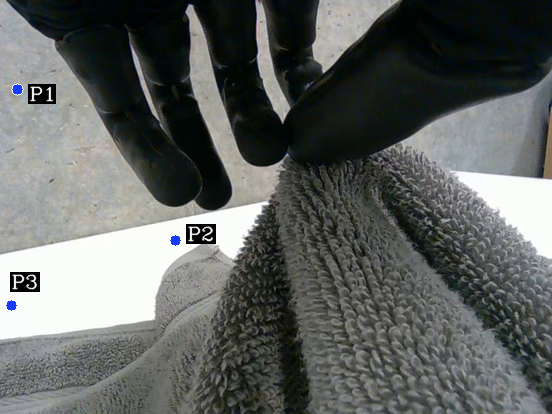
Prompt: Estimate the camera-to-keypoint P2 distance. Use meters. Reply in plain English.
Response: About 0.503m.

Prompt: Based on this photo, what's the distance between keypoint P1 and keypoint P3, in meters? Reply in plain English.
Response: It's about 0.326m.

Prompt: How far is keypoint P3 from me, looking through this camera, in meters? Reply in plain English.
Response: 0.340m.

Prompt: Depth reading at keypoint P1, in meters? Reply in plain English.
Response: Roughly 0.485m.

